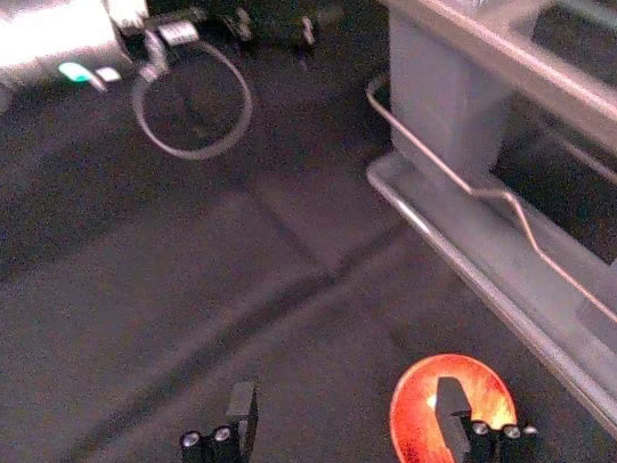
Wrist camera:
Work out how far the spot at pixel (x=178, y=454) is from the camera's viewpoint. Report lengths in cm. Spell it out. -> Twenty-six centimetres.
please estimate depth for the spot at pixel (x=64, y=62)
Report lengths in cm. Spell it out. -> Twenty-eight centimetres.
ok so the spot at pixel (x=427, y=273) and the spot at pixel (x=546, y=332), which one is further away from the camera in this shot -> The spot at pixel (x=427, y=273).
